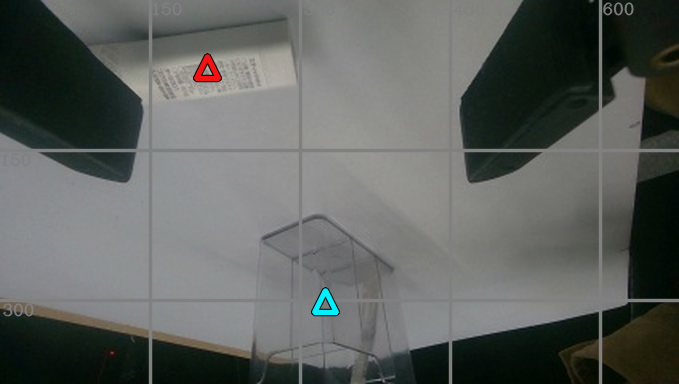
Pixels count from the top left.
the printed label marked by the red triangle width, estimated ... 12 mm
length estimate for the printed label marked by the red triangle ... 39 mm
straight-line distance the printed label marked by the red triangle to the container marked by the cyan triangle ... 144 mm
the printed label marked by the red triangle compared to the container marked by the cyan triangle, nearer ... the printed label
